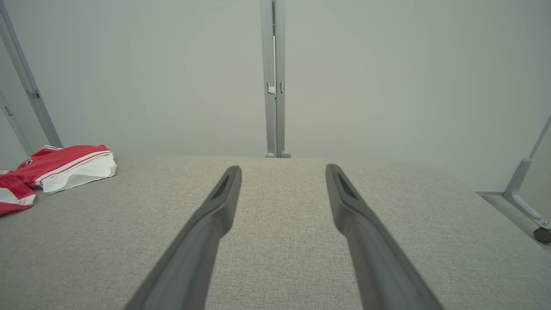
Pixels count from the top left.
[INFO] camera range gap the spot at pixel column 177, row 137 over the spot at pixel column 233, row 296 (inches): 24.1
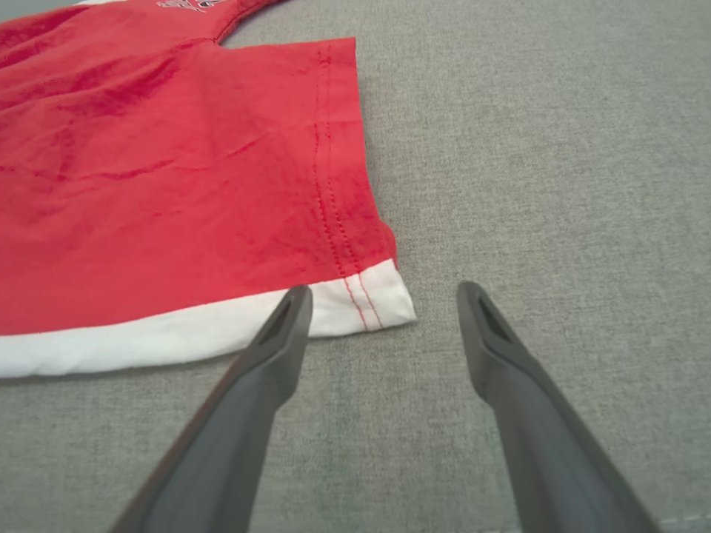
[INFO] camera range gap the spot at pixel column 268, row 76 over the spot at pixel column 80, row 360 (inches): 1.5
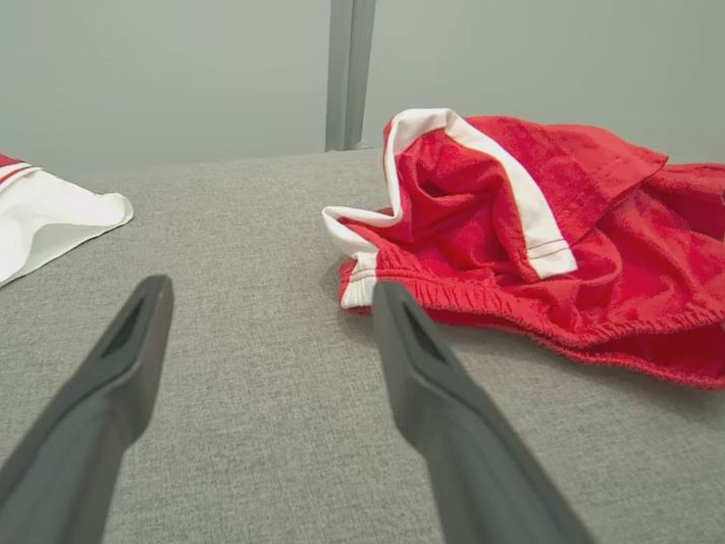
[INFO] camera range gap the spot at pixel column 580, row 290 over the spot at pixel column 605, row 478 (inches): 1.9
